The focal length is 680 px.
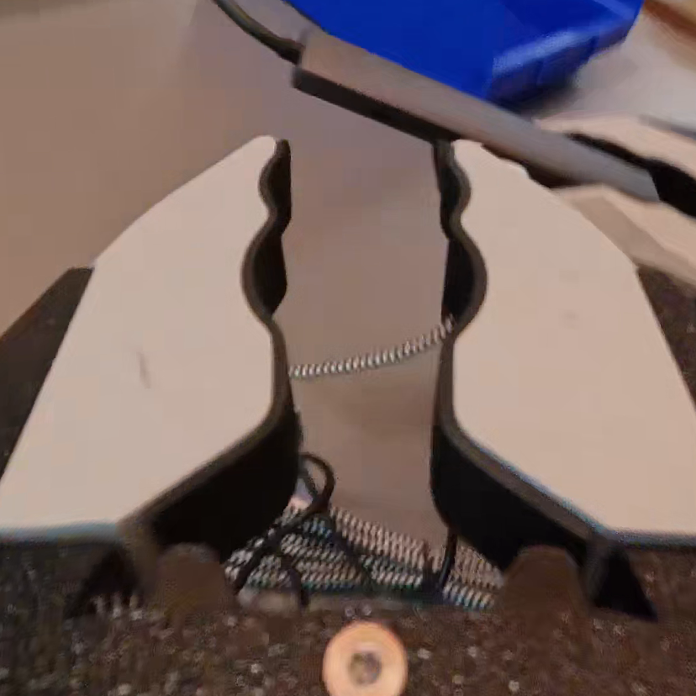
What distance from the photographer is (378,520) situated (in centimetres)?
26.3

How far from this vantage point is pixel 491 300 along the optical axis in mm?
87

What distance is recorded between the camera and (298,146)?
1.209 feet

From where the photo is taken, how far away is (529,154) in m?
0.18

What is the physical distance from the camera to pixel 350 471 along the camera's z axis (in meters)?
0.27
